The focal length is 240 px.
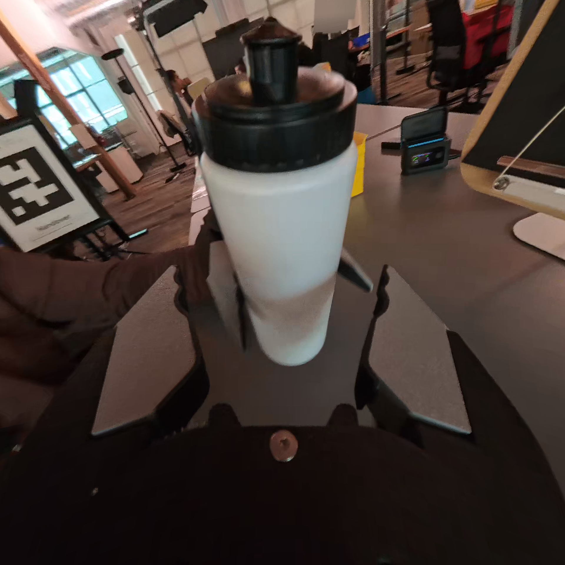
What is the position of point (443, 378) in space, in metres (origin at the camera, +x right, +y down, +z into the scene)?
(0.046, 0.028, 0.068)

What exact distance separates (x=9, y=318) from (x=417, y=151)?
0.682 m

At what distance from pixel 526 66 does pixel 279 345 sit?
340 mm

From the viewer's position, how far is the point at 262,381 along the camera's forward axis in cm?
25.6

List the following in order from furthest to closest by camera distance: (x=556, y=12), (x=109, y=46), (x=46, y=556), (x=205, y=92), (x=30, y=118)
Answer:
(x=109, y=46) > (x=30, y=118) > (x=556, y=12) > (x=205, y=92) > (x=46, y=556)

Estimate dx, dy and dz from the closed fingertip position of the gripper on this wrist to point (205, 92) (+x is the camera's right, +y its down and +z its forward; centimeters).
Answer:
(-2.8, -5.6, -6.6)

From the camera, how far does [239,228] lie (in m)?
0.107

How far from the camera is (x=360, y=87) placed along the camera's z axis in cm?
367.1

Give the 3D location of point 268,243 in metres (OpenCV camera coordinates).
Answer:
(-0.007, -0.018, 0.108)

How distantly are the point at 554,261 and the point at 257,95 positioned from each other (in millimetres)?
344

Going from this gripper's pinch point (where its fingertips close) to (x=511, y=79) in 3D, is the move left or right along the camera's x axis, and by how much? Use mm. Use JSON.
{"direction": "right", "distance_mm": 223}

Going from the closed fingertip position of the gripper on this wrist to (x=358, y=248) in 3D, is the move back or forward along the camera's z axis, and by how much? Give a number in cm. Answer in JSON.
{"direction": "forward", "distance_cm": 20.9}

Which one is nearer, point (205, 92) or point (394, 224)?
point (205, 92)

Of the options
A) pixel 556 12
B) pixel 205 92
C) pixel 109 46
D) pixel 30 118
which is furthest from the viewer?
pixel 109 46

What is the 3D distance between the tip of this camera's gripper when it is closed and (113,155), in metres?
6.233

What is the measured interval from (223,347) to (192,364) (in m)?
0.248

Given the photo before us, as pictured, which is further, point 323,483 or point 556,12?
point 556,12

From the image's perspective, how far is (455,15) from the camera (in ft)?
5.501

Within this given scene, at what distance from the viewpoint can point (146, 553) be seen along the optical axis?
0.121 ft

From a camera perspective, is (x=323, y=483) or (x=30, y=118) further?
(x=30, y=118)

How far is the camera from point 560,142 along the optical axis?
0.198m

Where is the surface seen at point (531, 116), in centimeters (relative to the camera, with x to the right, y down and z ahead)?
(22.6, -15.1, 21.5)

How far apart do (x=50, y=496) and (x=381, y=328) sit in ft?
0.304

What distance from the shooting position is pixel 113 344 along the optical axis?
0.077 meters

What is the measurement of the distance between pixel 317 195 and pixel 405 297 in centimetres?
5.6

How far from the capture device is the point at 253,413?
0.236m

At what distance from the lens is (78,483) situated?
1.86 inches
